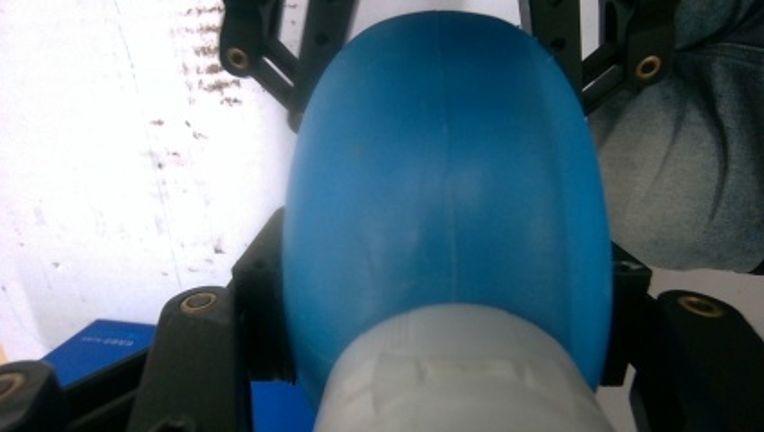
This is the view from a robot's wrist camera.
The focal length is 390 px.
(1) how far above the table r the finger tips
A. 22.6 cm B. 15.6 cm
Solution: B.
